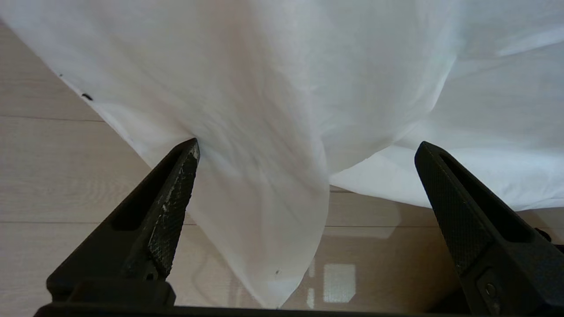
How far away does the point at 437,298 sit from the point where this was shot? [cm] It's 59.4 cm away.
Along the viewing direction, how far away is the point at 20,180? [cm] Around 51.3 cm.
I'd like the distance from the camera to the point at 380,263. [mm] It's about 587 mm away.
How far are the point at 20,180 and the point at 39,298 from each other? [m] It's about 0.209 m.
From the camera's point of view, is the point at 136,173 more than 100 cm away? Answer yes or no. no
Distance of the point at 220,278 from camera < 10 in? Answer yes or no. no
